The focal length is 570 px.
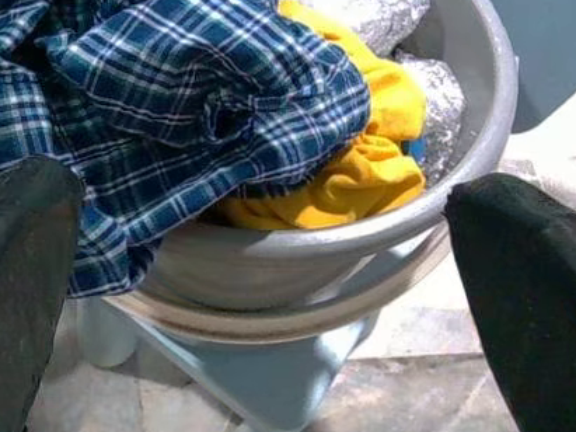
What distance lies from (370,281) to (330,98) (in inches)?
6.49

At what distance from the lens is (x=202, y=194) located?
0.789 feet

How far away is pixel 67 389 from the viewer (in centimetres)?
77.2

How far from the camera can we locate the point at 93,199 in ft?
0.775

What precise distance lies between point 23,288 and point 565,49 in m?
0.451

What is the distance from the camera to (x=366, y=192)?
0.307 metres

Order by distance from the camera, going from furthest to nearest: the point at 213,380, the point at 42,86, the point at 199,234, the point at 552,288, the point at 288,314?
the point at 213,380, the point at 288,314, the point at 199,234, the point at 42,86, the point at 552,288

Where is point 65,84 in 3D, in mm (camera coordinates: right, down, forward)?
(-93, -55, 227)

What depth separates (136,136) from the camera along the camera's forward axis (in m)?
0.239

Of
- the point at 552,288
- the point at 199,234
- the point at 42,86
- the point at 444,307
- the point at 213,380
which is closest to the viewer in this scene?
the point at 552,288

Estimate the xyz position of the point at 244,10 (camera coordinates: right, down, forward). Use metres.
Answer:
(-0.018, -0.082, 0.224)

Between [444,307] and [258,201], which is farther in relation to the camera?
[444,307]

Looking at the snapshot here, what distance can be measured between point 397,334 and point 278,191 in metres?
0.669

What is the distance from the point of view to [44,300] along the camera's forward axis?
8.0 centimetres

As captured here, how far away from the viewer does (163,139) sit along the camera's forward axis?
0.236 metres

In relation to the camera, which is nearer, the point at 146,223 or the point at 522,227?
the point at 522,227

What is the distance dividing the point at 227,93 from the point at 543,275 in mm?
176

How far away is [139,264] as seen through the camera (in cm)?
25.1

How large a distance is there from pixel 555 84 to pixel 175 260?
0.330 metres

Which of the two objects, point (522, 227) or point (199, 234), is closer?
point (522, 227)

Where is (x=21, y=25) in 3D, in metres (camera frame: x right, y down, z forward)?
(-0.107, -0.076, 0.215)

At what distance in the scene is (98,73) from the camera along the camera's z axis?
21.2 cm

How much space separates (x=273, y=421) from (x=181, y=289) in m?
0.250
